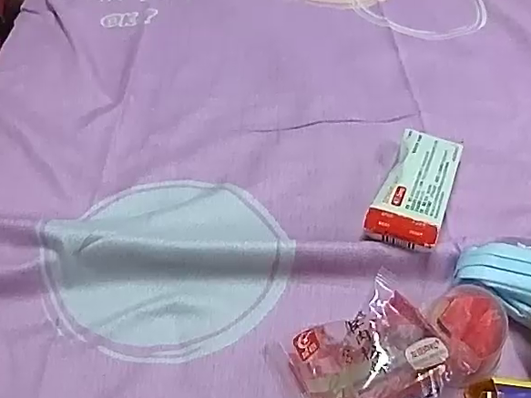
- Of the two sideways gaps around the blue face mask, is the gap to the left border the larger one?
(A) no
(B) yes
- B
- If every pixel's x were replaced by width minus x, which side would the blue face mask land on, left or right?
(A) left
(B) right
- A
